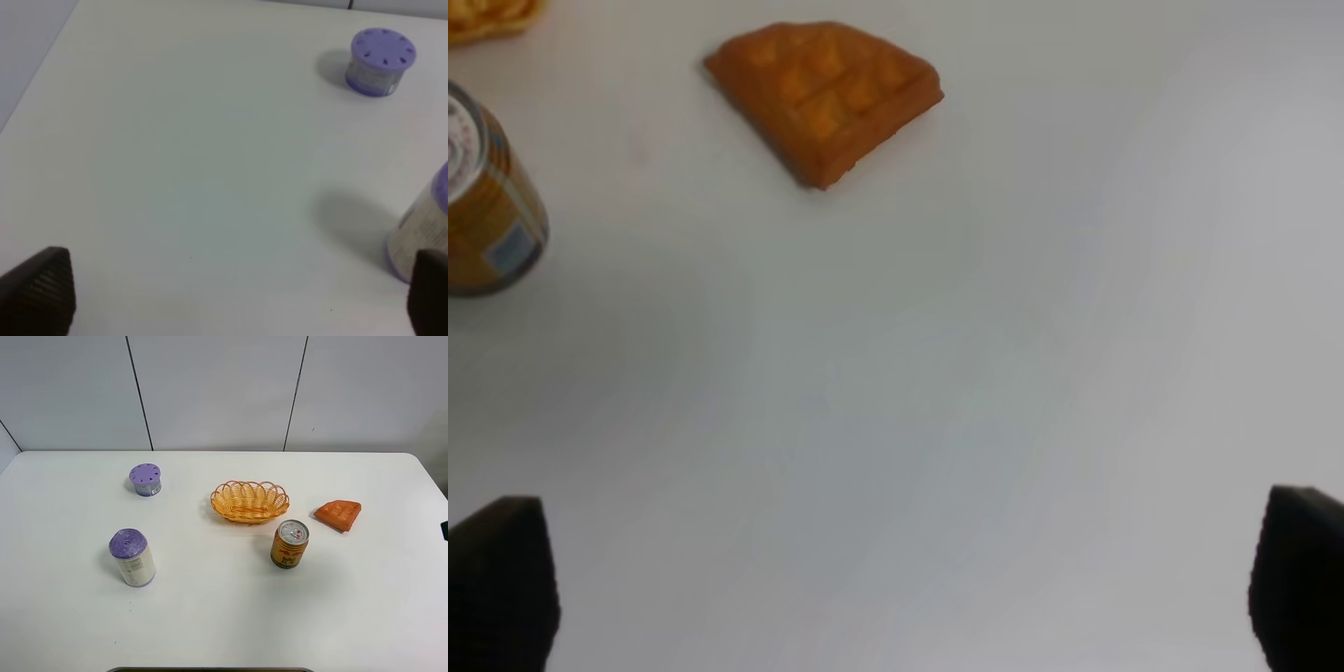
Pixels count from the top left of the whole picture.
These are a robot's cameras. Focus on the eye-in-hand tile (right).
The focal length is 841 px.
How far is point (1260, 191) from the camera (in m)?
0.471
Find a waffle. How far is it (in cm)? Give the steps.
Pixel: (824, 91)
Opposite edges: (758, 131), (875, 37)
Span in the image = sqrt((875 - 758)^2 + (131 - 37)^2) = 150 px
True span: about 7.4 cm
Depth = focal length * true span / span in the image = 841 * 7.4 / 150 = 41.5 cm
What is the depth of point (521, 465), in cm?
36.4
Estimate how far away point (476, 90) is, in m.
0.401
